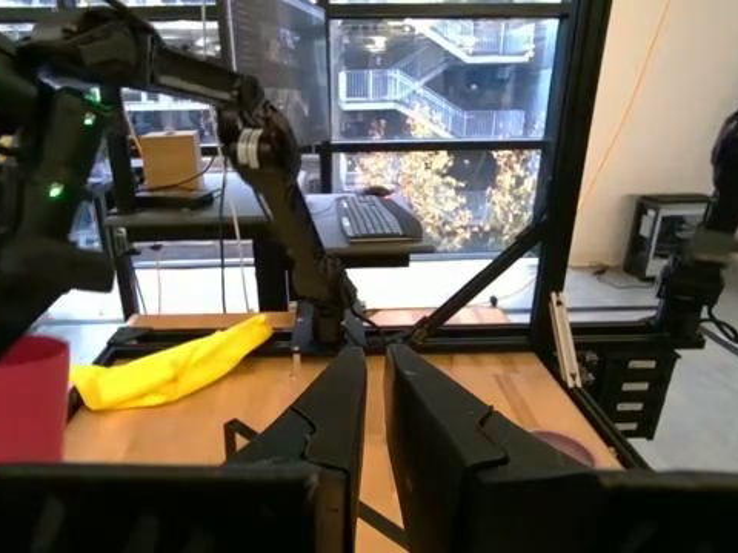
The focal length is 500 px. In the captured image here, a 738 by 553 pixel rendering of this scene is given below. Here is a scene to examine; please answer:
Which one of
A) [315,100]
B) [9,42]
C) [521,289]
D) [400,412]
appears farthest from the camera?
[315,100]

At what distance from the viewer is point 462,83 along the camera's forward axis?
3.357 m

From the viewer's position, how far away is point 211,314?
3.235 ft

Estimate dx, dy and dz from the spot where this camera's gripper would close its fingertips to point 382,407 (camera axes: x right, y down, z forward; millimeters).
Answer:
(16, 169, 609)

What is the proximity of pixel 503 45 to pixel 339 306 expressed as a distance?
3.064m

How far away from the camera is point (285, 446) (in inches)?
2.39

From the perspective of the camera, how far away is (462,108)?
11.184 ft

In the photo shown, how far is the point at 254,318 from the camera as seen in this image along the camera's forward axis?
0.884m

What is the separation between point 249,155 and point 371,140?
2973mm

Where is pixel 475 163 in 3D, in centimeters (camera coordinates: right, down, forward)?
(72.9, -78.0, 351.6)

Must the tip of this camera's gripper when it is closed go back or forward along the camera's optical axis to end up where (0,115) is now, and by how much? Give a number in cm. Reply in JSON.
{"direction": "forward", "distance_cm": 21.0}

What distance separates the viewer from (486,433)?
67 mm

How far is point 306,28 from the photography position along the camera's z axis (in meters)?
1.398

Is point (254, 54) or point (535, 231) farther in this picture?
point (254, 54)

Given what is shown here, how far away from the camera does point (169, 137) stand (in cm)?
134.8

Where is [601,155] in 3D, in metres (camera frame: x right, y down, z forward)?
(1.578, -0.822, 3.519)

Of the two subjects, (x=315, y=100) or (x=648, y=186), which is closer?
(x=315, y=100)

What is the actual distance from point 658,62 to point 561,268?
3233 millimetres

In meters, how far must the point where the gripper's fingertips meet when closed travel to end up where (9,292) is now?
0.345

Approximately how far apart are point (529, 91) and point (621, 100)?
23.35 inches

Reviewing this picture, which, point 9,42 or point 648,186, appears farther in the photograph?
point 648,186

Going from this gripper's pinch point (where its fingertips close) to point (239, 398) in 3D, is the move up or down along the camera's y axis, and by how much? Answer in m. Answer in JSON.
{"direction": "down", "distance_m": 0.161}

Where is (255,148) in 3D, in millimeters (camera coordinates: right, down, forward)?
(-133, -150, 573)

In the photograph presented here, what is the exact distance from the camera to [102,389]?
0.678m

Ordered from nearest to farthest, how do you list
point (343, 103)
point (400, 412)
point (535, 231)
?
point (400, 412), point (535, 231), point (343, 103)

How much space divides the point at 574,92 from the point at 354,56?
2.807 meters

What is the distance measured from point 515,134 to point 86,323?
3.065 metres
